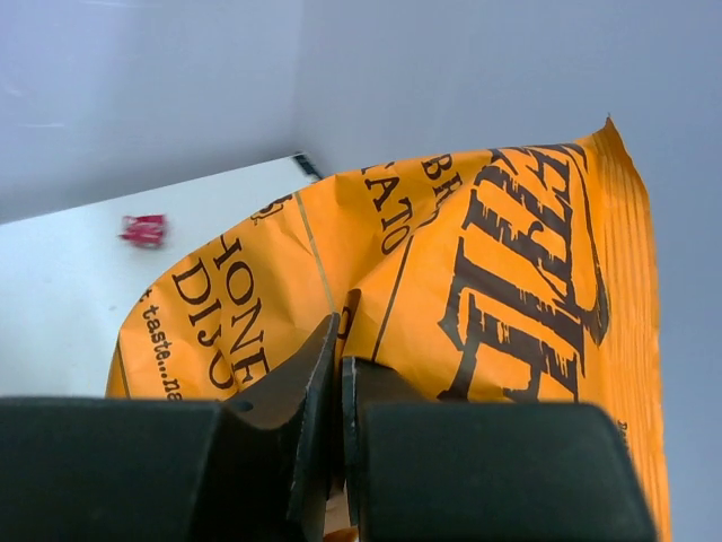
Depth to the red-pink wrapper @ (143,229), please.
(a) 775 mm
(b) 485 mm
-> a
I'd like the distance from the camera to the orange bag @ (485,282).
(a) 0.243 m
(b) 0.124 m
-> b
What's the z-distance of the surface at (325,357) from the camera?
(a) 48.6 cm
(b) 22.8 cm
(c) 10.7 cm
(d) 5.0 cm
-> c
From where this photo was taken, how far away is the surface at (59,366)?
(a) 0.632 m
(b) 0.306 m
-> a
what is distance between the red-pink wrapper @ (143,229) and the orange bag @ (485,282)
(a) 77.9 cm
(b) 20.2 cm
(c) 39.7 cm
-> a
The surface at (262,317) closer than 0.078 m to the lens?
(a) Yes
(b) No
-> b
